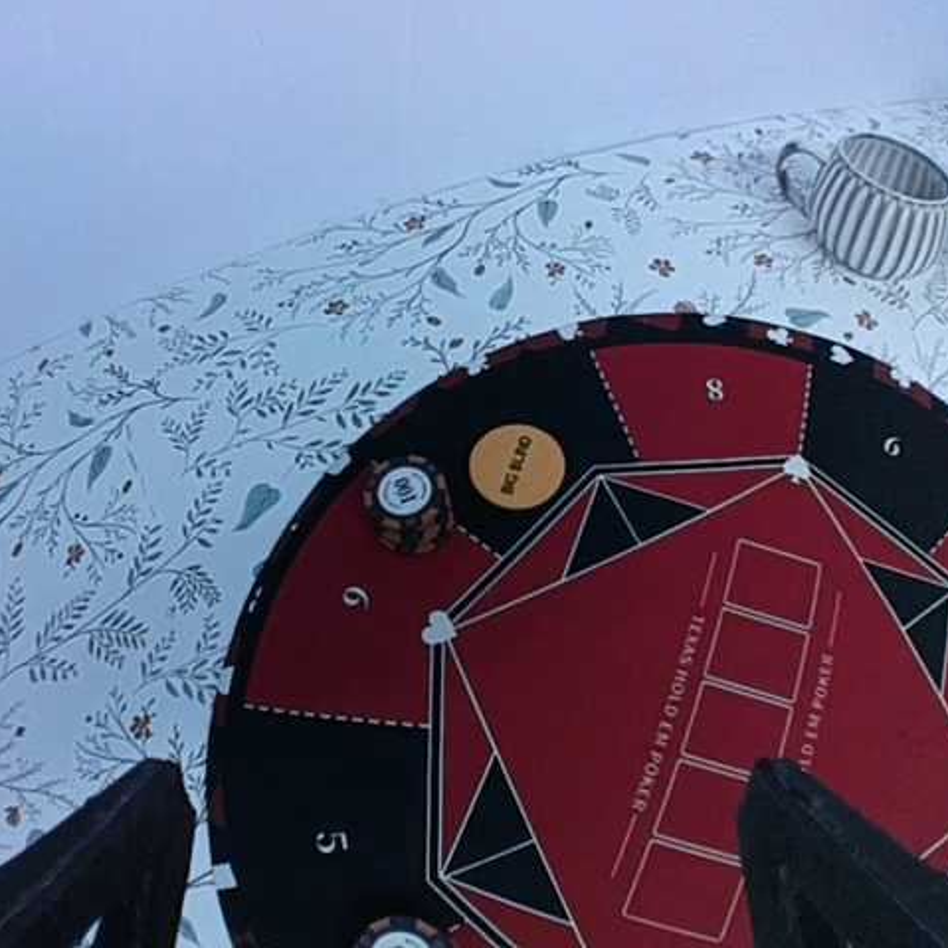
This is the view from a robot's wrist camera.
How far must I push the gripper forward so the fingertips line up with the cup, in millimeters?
around 315 mm
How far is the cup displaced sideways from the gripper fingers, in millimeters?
right by 255 mm
